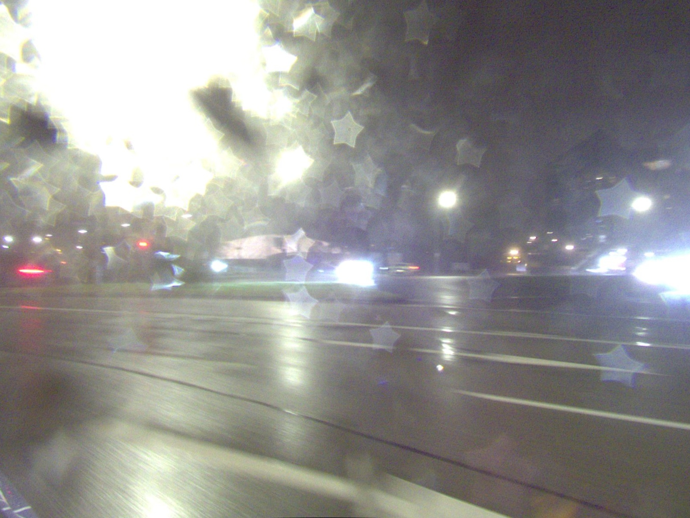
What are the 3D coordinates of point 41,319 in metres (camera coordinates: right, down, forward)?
(-7.53, 1.45, 10.39)

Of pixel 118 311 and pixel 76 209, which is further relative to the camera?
pixel 76 209

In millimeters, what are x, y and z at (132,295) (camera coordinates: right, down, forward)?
(-7999, 1338, 15909)

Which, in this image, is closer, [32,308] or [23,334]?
[23,334]

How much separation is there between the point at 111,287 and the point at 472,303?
14.4 metres

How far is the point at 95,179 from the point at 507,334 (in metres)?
18.4

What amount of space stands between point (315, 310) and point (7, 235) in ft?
58.3

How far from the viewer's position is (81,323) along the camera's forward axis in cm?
979

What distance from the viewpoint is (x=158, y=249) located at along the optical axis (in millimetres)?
42330

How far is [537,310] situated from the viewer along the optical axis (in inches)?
463

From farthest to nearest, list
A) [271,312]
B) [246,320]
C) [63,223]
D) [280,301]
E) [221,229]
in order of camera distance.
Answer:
[221,229], [63,223], [280,301], [271,312], [246,320]

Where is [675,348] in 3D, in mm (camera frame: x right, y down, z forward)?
(5240, 1379, 7039)

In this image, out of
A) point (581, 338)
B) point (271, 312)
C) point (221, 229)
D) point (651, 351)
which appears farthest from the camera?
point (221, 229)

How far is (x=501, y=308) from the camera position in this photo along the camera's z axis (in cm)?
1247

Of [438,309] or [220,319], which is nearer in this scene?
[220,319]

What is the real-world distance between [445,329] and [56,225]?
59.0ft

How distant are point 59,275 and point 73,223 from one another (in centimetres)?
593

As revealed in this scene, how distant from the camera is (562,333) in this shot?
8.49 meters

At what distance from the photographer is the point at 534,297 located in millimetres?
15614

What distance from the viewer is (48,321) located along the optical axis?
9931mm

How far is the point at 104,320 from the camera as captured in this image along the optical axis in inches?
404

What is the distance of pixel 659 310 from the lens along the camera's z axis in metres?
11.8

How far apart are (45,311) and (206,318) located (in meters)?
4.88
